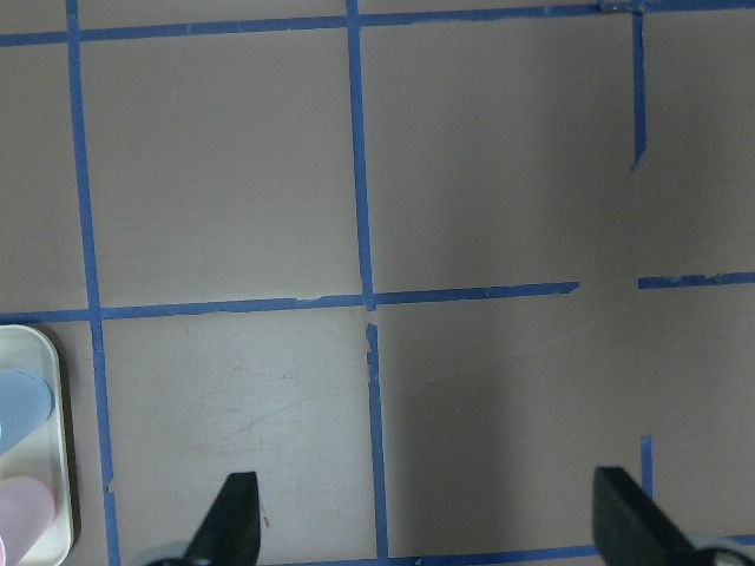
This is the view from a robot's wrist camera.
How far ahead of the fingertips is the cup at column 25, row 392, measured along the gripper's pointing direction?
Still 282 mm.

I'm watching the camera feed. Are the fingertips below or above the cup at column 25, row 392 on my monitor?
In the image, the fingertips are below the cup at column 25, row 392.

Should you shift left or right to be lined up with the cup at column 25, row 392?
I'd say left.

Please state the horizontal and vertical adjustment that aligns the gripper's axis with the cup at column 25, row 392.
Move 308 mm to the left and 63 mm down.

